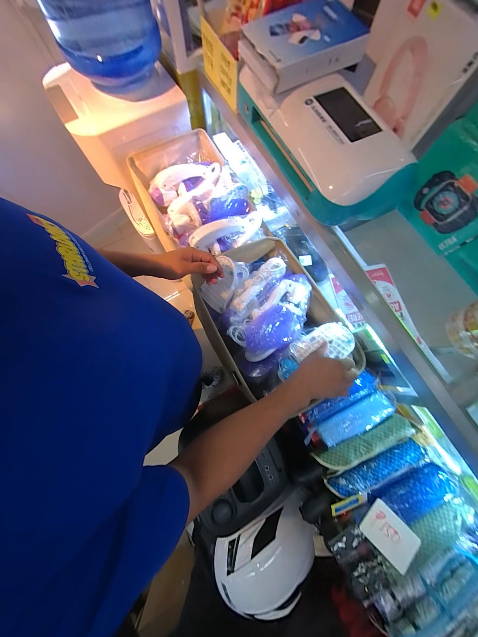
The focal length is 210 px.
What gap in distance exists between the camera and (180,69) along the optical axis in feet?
2.05

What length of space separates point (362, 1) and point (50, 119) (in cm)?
144.6

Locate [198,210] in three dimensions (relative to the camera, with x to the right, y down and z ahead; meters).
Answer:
(-0.114, -0.305, 0.591)

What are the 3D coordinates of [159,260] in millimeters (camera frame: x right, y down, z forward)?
(-158, -116, 420)

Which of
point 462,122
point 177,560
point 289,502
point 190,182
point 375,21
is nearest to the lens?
point 462,122

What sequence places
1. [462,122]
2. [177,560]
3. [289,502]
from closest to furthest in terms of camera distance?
[462,122], [289,502], [177,560]

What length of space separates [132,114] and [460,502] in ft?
4.12

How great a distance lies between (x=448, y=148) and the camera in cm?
36.2

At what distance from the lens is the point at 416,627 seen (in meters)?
0.35

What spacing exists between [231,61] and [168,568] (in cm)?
186.8

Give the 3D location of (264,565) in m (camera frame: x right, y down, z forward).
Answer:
(0.063, 0.618, 0.525)

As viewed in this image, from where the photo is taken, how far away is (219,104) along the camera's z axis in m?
0.57

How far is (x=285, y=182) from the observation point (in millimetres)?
459

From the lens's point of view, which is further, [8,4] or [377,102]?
[8,4]

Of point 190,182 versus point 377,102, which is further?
point 190,182

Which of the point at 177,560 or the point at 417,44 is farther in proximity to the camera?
the point at 177,560

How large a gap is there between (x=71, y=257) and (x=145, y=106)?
71.0cm

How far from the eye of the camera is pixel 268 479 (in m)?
0.47

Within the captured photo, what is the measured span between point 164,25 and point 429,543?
4.452 ft

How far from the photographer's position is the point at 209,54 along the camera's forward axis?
20.97 inches

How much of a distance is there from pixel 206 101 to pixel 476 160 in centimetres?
72.0

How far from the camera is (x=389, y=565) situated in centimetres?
37.5

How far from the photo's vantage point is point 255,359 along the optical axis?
519mm
